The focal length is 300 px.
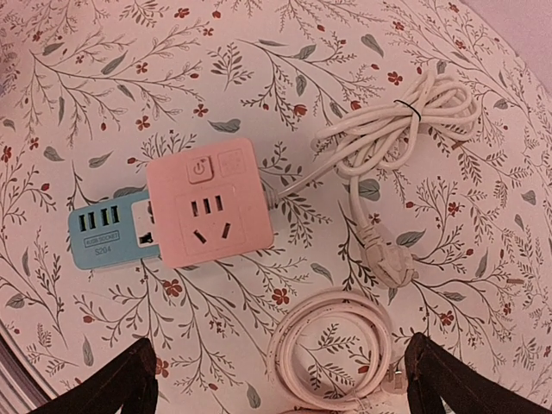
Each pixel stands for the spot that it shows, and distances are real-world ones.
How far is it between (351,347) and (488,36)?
1.422 ft

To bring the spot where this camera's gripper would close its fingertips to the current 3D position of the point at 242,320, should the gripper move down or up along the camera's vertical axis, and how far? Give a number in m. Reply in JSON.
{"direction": "down", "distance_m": 0.040}

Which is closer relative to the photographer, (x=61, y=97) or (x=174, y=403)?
(x=174, y=403)

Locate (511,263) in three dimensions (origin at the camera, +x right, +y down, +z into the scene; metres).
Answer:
(0.258, 0.064, 0.248)

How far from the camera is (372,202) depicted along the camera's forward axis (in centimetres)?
24.5

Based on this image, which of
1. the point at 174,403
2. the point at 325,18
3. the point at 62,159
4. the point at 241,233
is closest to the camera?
the point at 241,233

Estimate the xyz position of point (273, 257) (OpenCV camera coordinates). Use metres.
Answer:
(-0.003, 0.041, 0.233)

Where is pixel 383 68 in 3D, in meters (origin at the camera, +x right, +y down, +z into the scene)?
(0.108, -0.140, 0.266)

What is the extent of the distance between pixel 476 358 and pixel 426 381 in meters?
0.24

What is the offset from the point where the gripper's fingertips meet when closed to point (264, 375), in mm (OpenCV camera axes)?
(-12, 89, 125)

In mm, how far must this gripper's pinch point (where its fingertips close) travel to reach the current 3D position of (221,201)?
81

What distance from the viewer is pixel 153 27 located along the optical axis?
10.07 inches

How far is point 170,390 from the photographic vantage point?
0.688 ft

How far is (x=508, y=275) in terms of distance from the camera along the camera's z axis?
246mm

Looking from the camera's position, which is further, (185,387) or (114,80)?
(114,80)

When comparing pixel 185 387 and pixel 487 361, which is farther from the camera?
pixel 487 361

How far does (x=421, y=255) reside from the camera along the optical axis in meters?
0.24

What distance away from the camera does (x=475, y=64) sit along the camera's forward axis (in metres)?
0.28

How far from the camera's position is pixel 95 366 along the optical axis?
206 mm

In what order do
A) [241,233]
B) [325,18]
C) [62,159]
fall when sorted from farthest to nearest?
[325,18]
[62,159]
[241,233]

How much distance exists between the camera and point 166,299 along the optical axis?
222 millimetres

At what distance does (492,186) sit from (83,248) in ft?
1.28

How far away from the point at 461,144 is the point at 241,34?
25.0 centimetres

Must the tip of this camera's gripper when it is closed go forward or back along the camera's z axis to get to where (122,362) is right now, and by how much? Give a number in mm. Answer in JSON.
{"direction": "back", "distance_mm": 20}

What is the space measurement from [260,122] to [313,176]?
2.64 inches

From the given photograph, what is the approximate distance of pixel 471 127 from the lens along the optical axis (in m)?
0.27

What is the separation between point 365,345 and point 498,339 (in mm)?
169
